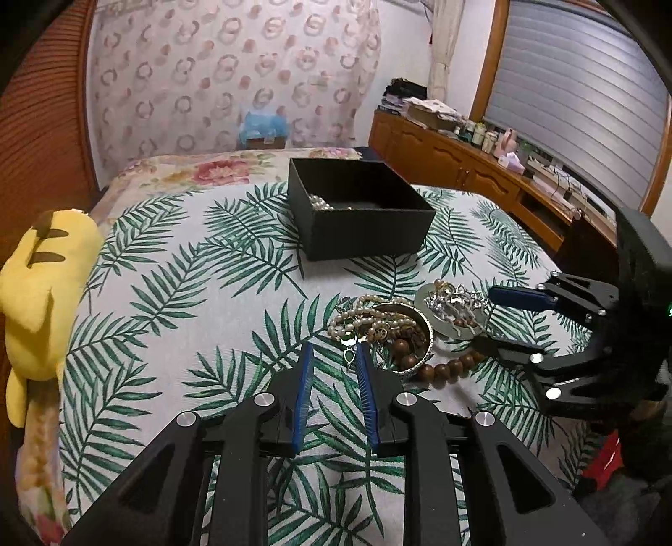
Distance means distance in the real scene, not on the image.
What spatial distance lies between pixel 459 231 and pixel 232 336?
0.325 m

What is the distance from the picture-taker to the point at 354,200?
338 millimetres

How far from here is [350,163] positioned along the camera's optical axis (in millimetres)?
303

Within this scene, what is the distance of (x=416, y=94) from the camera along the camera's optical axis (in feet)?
5.423

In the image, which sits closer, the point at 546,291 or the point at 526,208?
the point at 546,291

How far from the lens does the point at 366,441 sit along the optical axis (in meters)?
0.140

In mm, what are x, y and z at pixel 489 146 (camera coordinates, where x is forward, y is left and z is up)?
(1355, -1055, 959)

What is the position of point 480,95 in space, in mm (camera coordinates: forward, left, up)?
(1352, -1114, 1470)

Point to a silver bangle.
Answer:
(424, 336)

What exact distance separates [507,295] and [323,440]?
6.97 inches

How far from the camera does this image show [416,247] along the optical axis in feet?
0.890

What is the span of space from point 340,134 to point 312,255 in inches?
85.07

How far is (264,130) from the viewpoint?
165.8cm

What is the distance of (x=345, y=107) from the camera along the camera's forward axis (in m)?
1.803

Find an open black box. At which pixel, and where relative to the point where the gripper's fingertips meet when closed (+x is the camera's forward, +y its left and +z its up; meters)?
[361, 210], offset (0.082, -0.022, 0.099)

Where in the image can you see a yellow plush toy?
(38, 294)

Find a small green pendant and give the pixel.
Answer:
[350, 356]

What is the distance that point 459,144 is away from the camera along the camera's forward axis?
1.349 metres

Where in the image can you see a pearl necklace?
[366, 313]

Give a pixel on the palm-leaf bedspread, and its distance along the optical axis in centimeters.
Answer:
(202, 294), 19.5 centimeters

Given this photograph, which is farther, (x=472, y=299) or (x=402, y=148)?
(x=402, y=148)

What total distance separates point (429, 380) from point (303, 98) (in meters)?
2.182
